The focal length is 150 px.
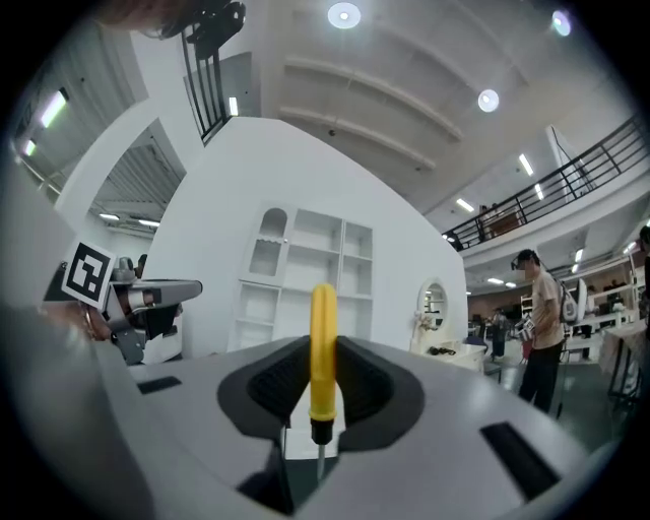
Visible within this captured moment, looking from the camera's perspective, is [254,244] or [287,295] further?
[287,295]

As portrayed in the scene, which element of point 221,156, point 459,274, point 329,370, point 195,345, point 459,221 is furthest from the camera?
point 459,221

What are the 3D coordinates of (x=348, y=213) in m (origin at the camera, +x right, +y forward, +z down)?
(0.242, 1.595, -0.511)

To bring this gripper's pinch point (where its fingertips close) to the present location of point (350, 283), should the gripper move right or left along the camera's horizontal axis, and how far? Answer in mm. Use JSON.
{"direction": "right", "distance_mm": 233}

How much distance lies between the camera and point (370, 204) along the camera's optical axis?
1.729 meters

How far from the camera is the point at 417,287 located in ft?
5.294

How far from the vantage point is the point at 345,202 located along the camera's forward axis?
163.1 centimetres

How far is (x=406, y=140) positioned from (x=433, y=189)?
1.982 m

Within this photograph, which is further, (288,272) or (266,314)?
(288,272)

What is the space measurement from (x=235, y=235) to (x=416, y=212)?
229.1 centimetres

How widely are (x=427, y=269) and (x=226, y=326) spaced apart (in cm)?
219.7

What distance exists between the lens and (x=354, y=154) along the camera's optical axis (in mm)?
4227

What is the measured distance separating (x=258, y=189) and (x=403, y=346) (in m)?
2.195

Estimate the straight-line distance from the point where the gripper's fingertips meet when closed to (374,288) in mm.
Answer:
1141

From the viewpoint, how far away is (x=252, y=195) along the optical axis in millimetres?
1340

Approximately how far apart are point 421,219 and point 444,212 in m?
4.280

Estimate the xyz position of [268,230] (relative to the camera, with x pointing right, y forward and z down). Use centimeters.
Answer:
(-42.6, 107.4, -22.9)

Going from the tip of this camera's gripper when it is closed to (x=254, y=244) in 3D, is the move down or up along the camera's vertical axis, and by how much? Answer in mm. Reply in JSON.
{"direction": "up", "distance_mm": 171}

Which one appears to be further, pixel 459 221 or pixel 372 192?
pixel 459 221

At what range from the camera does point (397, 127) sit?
3.672 m

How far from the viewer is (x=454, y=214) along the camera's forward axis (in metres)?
4.527

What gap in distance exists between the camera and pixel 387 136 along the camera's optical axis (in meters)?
4.048

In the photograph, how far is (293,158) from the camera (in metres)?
1.614

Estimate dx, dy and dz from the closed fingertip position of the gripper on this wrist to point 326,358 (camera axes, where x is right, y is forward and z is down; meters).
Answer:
(0.007, -0.008, 0.016)

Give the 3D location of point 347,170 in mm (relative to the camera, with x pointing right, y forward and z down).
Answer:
(279, 1812, -1189)

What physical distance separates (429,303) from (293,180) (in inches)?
82.96

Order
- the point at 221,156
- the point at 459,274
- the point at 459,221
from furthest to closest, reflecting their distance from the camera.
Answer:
1. the point at 459,221
2. the point at 459,274
3. the point at 221,156
